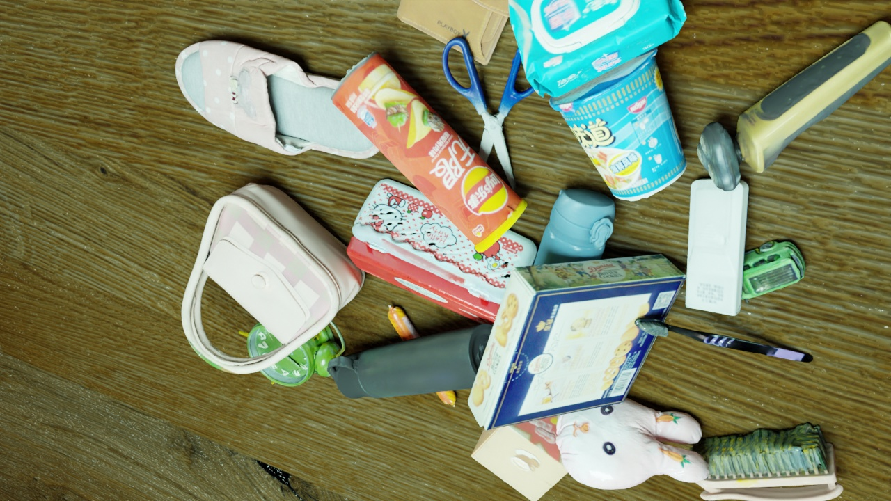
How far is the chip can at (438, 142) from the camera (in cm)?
64.2
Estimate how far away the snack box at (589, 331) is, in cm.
64.3
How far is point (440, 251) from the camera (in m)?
0.682
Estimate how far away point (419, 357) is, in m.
0.724
